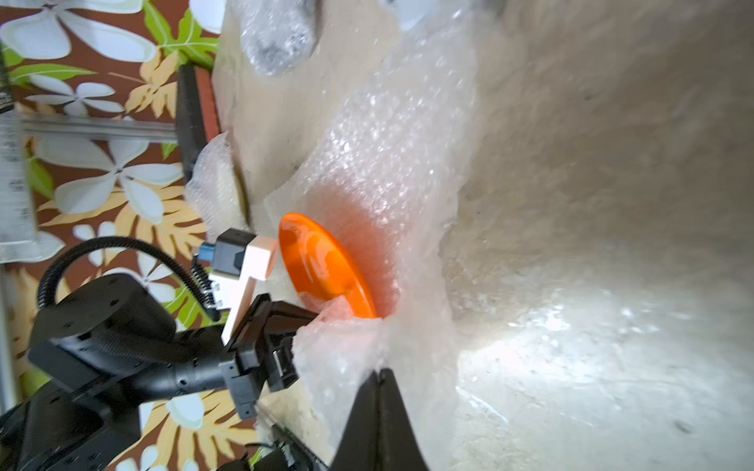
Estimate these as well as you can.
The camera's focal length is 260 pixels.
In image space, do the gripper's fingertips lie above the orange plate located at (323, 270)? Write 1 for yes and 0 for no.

0.

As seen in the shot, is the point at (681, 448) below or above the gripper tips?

The point at (681, 448) appears below the gripper tips in the shot.

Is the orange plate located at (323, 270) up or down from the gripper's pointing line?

The gripper should go down.

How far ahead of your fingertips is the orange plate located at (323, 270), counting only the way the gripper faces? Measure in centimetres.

It's 16.4 centimetres.

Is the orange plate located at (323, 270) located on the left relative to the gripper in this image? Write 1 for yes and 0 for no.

1

